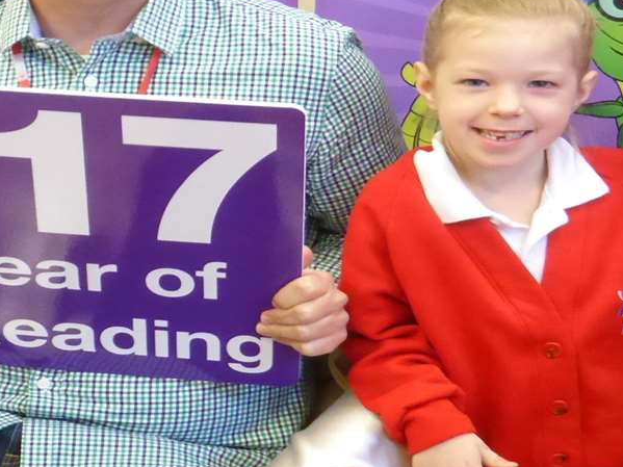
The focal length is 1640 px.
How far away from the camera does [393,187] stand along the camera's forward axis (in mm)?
1863

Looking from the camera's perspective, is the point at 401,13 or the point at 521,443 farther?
the point at 401,13

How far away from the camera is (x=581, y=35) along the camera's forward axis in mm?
1813

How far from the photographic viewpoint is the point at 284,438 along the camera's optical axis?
6.48 feet

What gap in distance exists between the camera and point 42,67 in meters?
1.99

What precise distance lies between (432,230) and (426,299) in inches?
3.0

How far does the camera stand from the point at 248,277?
5.72 ft

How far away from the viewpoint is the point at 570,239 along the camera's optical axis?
1844 mm

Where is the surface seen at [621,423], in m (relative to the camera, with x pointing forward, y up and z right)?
(1.88, -0.21, 0.33)

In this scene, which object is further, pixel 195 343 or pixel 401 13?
pixel 401 13

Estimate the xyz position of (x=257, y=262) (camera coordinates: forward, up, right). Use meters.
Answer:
(1.73, -0.03, -0.06)

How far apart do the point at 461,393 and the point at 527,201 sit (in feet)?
0.74

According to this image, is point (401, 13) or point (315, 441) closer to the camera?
point (315, 441)

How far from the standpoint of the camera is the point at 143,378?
6.15ft

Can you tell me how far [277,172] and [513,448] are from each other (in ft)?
1.44

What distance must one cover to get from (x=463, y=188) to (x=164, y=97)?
38 centimetres

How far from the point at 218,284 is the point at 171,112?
0.22m

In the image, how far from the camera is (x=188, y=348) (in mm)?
1813

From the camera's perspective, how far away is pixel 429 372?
1807mm

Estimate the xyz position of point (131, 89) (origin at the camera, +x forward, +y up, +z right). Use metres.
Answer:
(1.94, 0.17, -0.21)

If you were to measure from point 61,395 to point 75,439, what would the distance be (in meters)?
0.06
